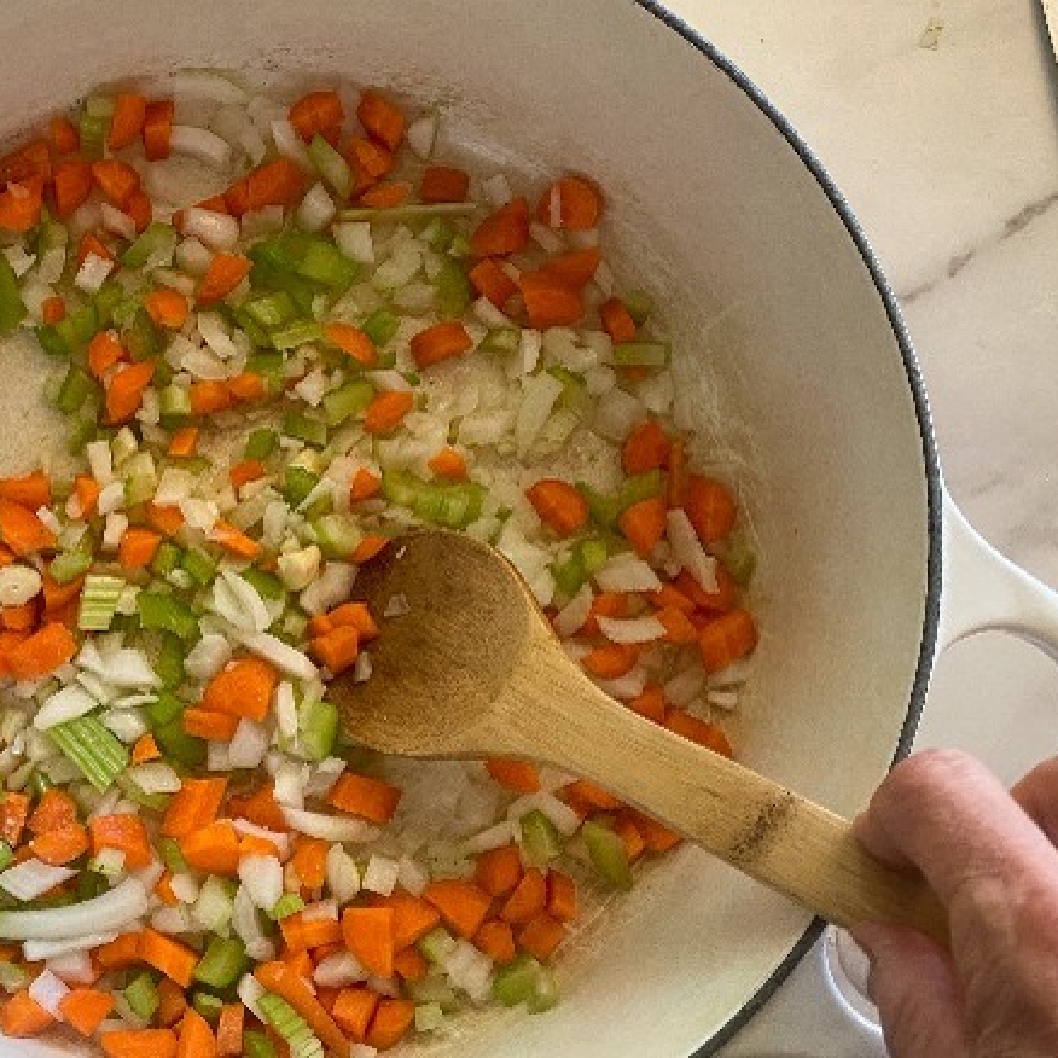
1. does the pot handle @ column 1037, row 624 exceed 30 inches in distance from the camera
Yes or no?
no
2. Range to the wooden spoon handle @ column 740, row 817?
19.7 inches
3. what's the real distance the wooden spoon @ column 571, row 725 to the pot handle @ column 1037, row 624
3.9 inches
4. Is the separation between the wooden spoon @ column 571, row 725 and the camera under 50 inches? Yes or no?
yes
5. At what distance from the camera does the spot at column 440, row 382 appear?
23.6 inches
